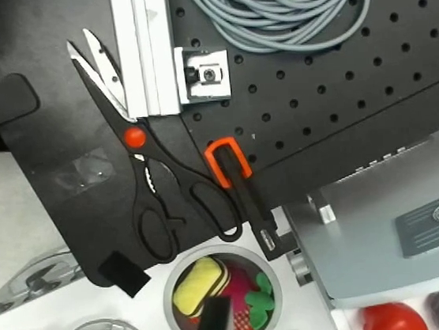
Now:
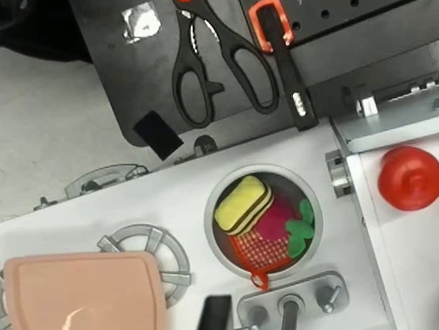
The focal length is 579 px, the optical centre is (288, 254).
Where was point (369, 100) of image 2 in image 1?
[326, 208]
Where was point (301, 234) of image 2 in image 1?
[261, 306]
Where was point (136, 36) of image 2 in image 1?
[90, 182]
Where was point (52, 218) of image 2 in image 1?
[3, 326]
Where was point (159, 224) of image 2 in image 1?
[117, 317]
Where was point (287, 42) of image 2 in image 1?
[245, 176]
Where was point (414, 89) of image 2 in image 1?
[358, 168]
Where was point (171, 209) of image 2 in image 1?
[128, 301]
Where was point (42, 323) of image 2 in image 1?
out of view
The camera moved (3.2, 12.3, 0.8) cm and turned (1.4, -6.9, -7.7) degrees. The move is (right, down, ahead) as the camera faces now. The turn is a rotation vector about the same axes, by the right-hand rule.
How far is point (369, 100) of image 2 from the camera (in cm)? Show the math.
In image 1: (326, 208)
Lens distortion: small
Without the rotation = (326, 208) rotated by (-1.4, 6.9, 7.7) degrees = (402, 232)
Disparity in y = 232 - 100 = 132 px
Pixels from centre = 232 - 254 = -22 px
Depth = (focal length × move down - pixels from centre × move ahead) / disparity = (579 × 12.3 - (-22) × 0.8) / 132 = (7121.7 - (-17.6)) / 132 = 7139.3 / 132 = 54.1 cm
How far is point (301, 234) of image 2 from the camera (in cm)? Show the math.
In image 1: (261, 306)
Lens distortion: small
Without the rotation = (261, 306) rotated by (-1.4, 6.9, 7.7) degrees = (323, 321)
Disparity in y = 321 - 234 = 87 px
Pixels from centre = 321 - 254 = 67 px
Depth = (focal length × move down - pixels from centre × move ahead) / disparity = (579 × 12.3 - 67 × 0.8) / 87 = (7121.7 - 53.6) / 87 = 7068.1 / 87 = 81.2 cm
